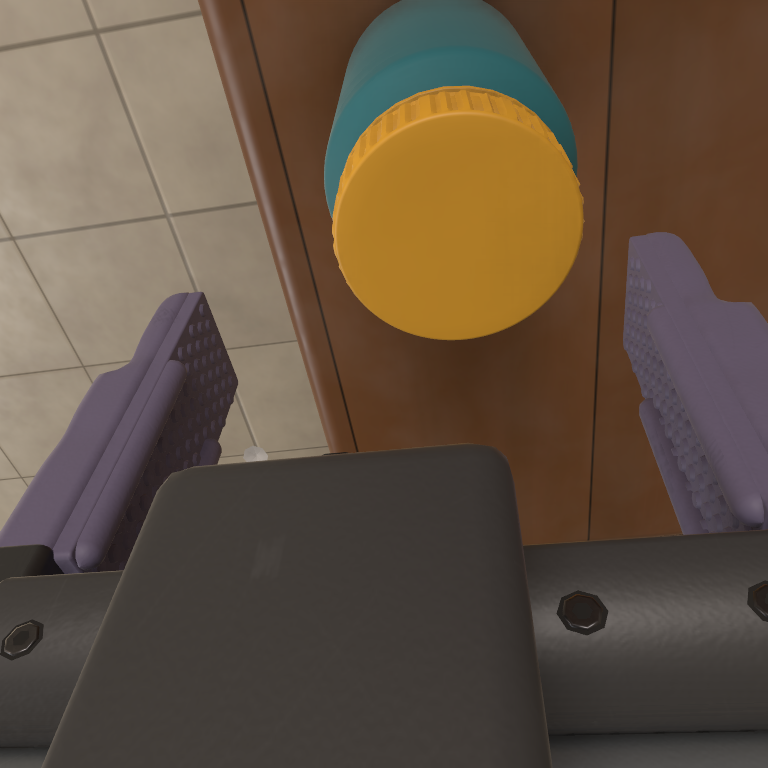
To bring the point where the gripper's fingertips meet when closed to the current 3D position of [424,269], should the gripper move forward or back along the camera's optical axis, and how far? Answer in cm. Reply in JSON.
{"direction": "forward", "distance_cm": 2.1}

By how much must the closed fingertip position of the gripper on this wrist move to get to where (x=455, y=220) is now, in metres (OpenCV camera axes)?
(0.011, -0.025, 0.012)

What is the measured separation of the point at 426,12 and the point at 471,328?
0.359 ft

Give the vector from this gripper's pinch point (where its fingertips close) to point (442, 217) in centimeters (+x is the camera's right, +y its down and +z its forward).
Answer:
(0.8, -2.6, 1.2)

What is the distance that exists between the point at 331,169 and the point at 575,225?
0.237 ft

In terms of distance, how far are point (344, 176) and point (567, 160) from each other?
0.055m

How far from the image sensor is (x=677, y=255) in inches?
5.16

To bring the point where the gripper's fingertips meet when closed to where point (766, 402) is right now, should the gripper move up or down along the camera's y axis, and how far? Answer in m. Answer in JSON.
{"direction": "down", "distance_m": 0.019}

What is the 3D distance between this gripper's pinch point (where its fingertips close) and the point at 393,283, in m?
0.027

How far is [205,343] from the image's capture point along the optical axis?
15.3 cm

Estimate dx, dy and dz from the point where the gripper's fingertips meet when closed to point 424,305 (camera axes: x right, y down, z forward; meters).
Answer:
(0.004, -0.006, 0.028)

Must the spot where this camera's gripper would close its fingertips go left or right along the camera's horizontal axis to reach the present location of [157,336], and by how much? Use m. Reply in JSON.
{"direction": "left", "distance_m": 0.055}

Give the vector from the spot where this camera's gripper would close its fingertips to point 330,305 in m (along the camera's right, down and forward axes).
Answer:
(-0.035, -0.024, 0.183)

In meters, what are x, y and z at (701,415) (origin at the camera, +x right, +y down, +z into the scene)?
(0.047, 0.005, 0.099)

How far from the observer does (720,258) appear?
320mm

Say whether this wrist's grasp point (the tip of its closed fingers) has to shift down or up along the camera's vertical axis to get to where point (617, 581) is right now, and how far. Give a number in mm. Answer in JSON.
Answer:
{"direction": "down", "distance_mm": 36}

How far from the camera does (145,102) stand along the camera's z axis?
3.531 feet

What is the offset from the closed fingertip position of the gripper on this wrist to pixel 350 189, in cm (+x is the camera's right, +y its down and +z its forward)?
(-1.6, -3.2, 0.8)

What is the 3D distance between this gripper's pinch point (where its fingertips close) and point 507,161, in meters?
0.043

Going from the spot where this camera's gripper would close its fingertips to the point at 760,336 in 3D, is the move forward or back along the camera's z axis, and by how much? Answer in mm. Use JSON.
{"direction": "back", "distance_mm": 49}
